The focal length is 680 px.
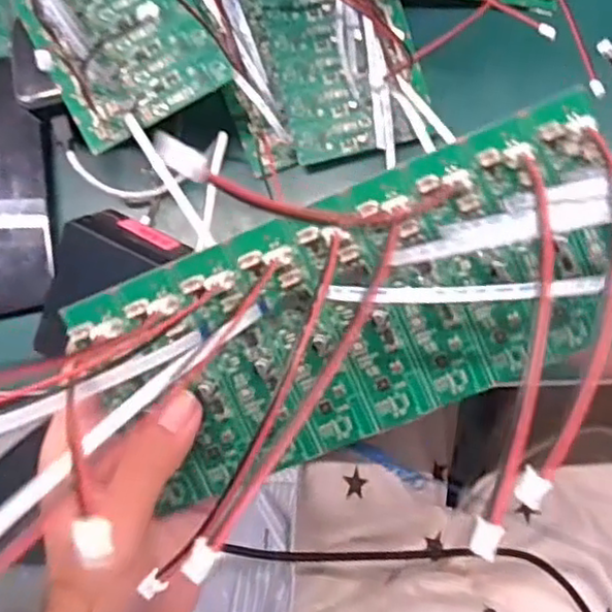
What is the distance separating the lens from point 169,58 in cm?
35.7

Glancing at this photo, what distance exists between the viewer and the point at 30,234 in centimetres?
41.0

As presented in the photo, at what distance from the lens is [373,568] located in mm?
522

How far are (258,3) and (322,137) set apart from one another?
0.098 meters

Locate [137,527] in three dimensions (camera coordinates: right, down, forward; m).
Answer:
(-0.055, 0.073, 0.247)

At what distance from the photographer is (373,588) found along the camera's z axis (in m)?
0.501

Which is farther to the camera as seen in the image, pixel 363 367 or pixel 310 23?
pixel 310 23

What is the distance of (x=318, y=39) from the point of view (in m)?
0.393

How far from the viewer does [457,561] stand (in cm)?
53.4

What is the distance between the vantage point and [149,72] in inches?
14.00

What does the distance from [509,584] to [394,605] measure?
8.9 centimetres

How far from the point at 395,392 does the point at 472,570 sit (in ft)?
1.120

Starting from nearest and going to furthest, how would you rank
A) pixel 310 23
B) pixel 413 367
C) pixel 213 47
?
pixel 413 367, pixel 213 47, pixel 310 23

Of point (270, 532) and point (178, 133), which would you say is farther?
point (270, 532)

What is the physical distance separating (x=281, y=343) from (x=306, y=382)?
0.055 feet

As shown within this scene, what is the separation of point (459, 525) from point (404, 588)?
2.39 inches

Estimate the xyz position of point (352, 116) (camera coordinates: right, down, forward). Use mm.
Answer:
(27, -111, 386)

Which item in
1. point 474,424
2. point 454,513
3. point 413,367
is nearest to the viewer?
point 413,367

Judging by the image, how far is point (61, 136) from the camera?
38.1 centimetres

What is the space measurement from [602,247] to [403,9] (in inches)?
9.41

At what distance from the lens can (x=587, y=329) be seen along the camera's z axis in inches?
8.95

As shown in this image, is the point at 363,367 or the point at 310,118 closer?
the point at 363,367

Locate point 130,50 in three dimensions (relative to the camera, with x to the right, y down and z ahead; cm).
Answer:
(-9.3, -13.7, 36.0)
